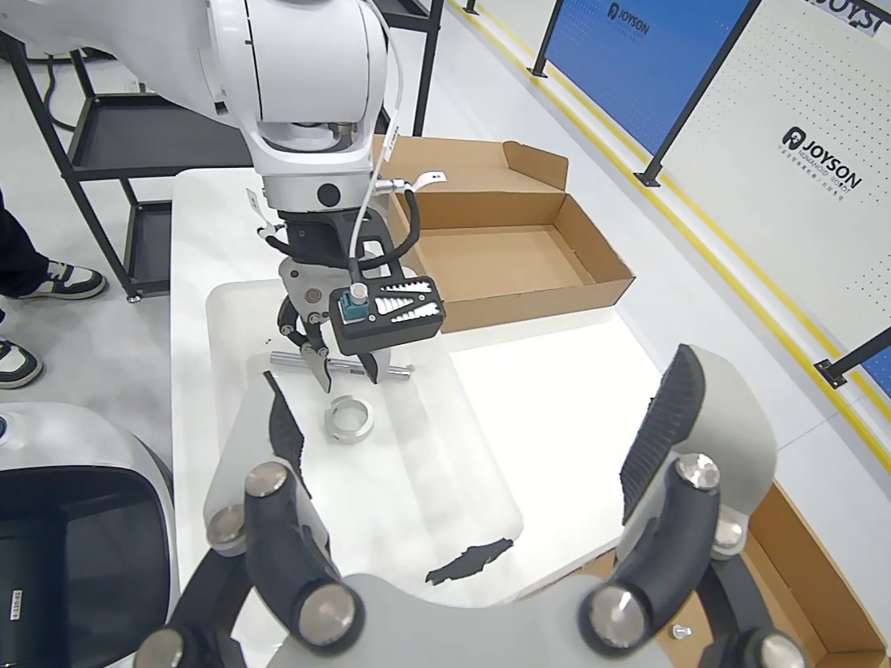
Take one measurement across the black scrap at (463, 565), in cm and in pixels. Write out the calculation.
True size ~ 6.2 cm
Endpoints: (433, 585), (507, 539)
Size in pixels = sqrt((507 - 433)**2 + (585 - 539)**2) = 87 px
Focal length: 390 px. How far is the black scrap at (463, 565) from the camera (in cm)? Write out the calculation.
Depth = focal length * true size / size in pixels = 390 * 6.2 / 87 = 27.8 cm
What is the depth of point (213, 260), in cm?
48.0
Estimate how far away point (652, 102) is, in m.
2.369
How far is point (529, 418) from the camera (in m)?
0.466
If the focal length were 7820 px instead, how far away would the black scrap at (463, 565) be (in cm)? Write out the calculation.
Depth = focal length * true size / size in pixels = 7820 * 6.2 / 87 = 557.3 cm
